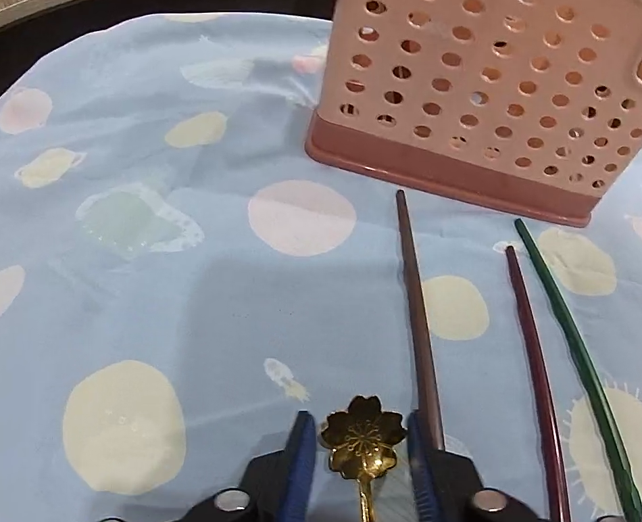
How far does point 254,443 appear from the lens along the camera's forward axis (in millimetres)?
123

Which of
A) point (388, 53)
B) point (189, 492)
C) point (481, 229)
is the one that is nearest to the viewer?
point (189, 492)

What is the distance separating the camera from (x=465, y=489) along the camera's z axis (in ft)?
0.252

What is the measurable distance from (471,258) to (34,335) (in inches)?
7.66

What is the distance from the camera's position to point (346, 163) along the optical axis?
217mm

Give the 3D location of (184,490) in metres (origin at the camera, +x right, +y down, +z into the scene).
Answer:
(-0.044, 0.069, 0.110)

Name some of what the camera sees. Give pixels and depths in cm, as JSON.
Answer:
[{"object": "gold flower spoon", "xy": [363, 478], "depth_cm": 11.8}, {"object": "dark red chopstick", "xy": [535, 375], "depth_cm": 15.1}, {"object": "brown chopstick", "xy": [422, 341], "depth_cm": 15.4}]

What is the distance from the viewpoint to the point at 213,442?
4.78 inches

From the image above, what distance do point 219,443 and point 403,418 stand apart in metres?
0.063

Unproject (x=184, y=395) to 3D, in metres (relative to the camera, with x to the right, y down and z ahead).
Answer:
(-0.047, 0.044, 0.130)

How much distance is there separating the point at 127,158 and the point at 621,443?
276 millimetres

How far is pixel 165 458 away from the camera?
0.115 metres

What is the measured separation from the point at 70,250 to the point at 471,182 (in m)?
0.202

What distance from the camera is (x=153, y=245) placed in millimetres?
167

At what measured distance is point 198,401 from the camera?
12.9 cm

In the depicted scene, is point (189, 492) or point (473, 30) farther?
point (473, 30)

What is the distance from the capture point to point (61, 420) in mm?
116

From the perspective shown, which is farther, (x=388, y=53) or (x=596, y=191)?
(x=596, y=191)
